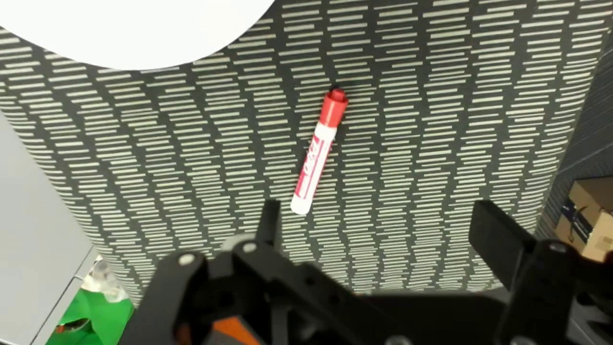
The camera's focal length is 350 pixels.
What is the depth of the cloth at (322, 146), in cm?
30.4
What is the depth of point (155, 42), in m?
0.243
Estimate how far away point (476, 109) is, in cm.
28.4
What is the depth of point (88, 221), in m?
0.348
